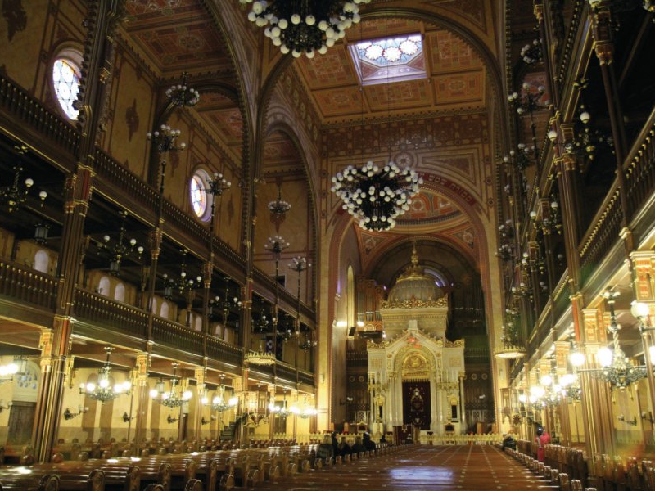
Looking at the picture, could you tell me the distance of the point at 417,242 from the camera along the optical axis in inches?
1487

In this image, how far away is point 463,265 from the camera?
121 feet

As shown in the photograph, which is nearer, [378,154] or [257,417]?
[257,417]

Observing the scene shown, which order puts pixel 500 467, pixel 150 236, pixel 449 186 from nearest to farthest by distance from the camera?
pixel 500 467, pixel 150 236, pixel 449 186

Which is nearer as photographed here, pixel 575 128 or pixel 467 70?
pixel 575 128

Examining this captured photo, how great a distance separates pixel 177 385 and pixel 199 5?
1492 cm

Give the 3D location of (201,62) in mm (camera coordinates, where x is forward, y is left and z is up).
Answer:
(22088, 4855, 7073)

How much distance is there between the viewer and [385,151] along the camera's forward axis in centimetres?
2951

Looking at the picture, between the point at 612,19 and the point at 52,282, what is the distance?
1097cm

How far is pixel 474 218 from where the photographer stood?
28.0 metres

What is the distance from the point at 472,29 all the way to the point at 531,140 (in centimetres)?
477

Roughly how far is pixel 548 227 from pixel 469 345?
22.6 m

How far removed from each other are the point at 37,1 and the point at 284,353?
2128 centimetres

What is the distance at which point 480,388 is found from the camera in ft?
102

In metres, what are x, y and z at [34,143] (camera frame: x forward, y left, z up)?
(11.22, 5.72, 1.99)

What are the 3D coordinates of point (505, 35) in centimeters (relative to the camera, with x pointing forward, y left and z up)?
(1682, -529, 624)

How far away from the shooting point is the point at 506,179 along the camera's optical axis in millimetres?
21774

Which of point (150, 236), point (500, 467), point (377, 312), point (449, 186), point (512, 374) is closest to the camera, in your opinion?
point (500, 467)

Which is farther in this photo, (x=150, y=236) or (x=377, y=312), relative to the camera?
(x=377, y=312)

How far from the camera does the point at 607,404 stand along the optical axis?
9.36 m

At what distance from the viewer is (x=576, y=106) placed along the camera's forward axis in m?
9.91

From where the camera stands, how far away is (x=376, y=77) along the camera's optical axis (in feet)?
86.1

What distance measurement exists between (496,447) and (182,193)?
17.2m
